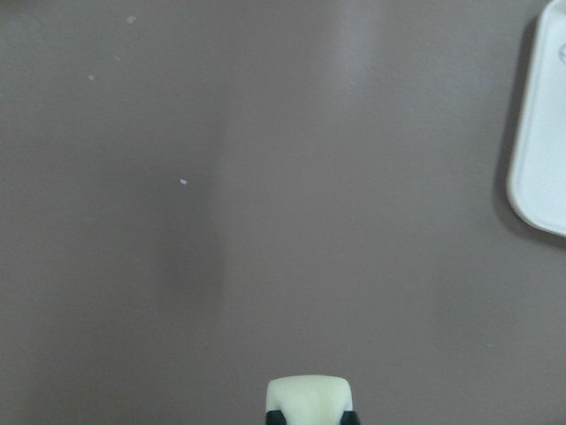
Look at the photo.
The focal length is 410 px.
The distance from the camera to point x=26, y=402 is 275 millimetres.
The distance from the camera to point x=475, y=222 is 327 millimetres.
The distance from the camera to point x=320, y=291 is 306 millimetres.
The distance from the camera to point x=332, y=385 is 158 millimetres.
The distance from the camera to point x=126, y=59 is 329 millimetres.
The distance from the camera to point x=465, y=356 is 306 millimetres.
